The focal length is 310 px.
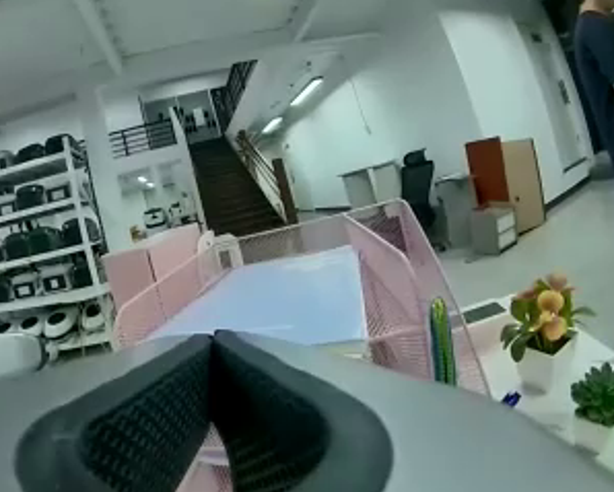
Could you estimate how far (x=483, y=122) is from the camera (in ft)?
9.689

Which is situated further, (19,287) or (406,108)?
(406,108)

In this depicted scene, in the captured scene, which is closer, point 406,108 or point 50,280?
point 50,280

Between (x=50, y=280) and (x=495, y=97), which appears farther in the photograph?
(x=495, y=97)

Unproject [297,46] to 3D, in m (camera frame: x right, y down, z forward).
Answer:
(-0.002, -2.275, 3.171)

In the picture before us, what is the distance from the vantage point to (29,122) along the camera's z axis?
4146 millimetres

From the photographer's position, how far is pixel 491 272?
2616 mm

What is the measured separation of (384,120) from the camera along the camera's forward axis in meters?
4.022

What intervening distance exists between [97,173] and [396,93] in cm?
361.4

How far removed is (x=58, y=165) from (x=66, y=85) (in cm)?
96.0

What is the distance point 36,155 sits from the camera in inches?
82.01

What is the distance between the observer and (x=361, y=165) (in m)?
4.749

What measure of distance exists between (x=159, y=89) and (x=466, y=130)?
623.6cm

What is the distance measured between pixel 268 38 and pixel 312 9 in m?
0.687

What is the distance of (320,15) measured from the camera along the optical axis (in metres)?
2.950

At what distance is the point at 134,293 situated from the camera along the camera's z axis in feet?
1.036

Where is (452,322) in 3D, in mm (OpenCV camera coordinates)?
(162, 87, 357)

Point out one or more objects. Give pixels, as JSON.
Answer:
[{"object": "organizer", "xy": [423, 311]}, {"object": "notebook", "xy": [285, 291]}]
